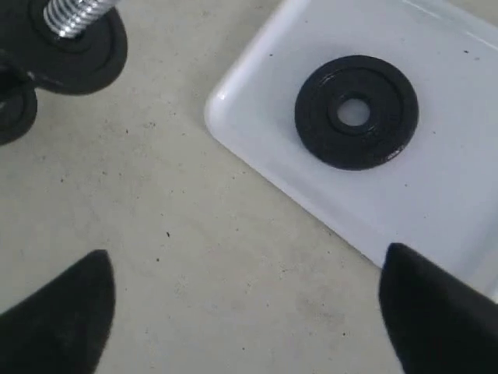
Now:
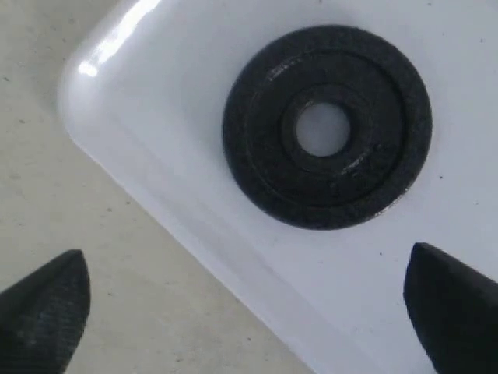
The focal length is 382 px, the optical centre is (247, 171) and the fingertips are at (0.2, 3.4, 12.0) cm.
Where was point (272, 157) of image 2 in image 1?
[324, 128]
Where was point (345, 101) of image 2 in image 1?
[364, 95]
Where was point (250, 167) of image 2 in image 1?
[311, 135]
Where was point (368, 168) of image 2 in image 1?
[382, 129]
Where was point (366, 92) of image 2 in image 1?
[376, 88]
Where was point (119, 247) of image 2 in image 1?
[240, 199]
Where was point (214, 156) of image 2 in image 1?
[290, 133]
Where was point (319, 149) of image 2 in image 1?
[352, 122]
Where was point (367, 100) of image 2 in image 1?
[377, 92]
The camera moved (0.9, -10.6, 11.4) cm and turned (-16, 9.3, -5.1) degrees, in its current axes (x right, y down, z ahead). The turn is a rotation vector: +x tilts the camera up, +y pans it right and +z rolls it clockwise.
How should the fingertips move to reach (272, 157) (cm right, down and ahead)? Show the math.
In image 1: (324, 128)
Lens distortion: small
Corrected for the turn = (324, 128) rotated by (16, -9.3, 5.1) degrees = (272, 20)
Parallax in y = 20 − 157 = -137 px
Pixels from centre = 20 − 171 = -151 px
Depth = (focal length × move down − pixels from centre × move ahead) ÷ parallax = (382 × (-10.6) − (-151) × 11.4) ÷ (-137) = (-4049.2 − (-1721.4)) ÷ (-137) = -2327.8 ÷ (-137) = 17.0 cm
Right of the camera = (x − centre x) × depth ÷ focal length = (272 − 247) × 17.0 ÷ 382 = 1.1 cm
Down from the camera = (y − centre y) × depth ÷ focal length = (157 − 171) × 17.0 ÷ 382 = -0.6 cm
Offset = (right, down, depth) − fingertips = (1.1, -0.6, 17.0) − (0.2, 3.4, 12.0) = (0.9, -4.0, 5.0) cm
If I closed now, would that point be between the fingertips? no
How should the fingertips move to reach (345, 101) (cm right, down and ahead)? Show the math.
In image 1: (364, 95)
Lens distortion: small
Corrected for the turn = (364, 95) rotated by (16, -9.3, 5.1) degrees = (318, -11)
Parallax in y = -11 − 101 = -112 px
Pixels from centre = -11 − 171 = -182 px
Depth = (focal length × move down − pixels from centre × move ahead) ÷ parallax = (382 × (-10.6) − (-182) × 11.4) ÷ (-112) = (-4049.2 − (-2074.8)) ÷ (-112) = -1974.4 ÷ (-112) = 17.6 cm
Right of the camera = (x − centre x) × depth ÷ focal length = (345 − 247) × 17.6 ÷ 382 = 4.5 cm
Down from the camera = (y − centre y) × depth ÷ focal length = (101 − 171) × 17.6 ÷ 382 = -3.2 cm
Offset = (right, down, depth) − fingertips = (4.5, -3.2, 17.6) − (0.2, 3.4, 12.0) = (4.3, -6.6, 5.6) cm
If I closed now, would that point be between the fingertips? no
